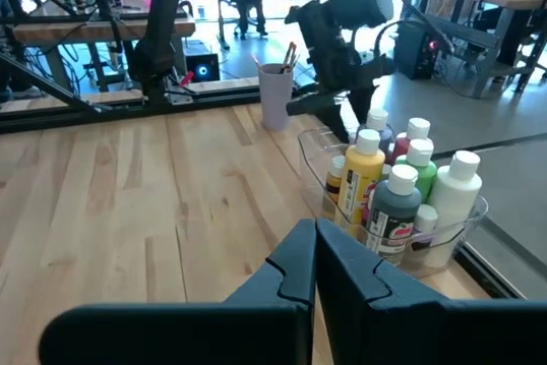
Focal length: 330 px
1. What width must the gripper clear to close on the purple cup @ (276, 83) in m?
Roughly 0.066 meters.
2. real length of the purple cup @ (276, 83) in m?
Around 0.141 meters, longest side.
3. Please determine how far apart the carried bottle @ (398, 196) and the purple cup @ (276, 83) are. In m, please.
I'd say 0.429 meters.
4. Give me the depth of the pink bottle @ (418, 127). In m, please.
0.419 meters, roughly.
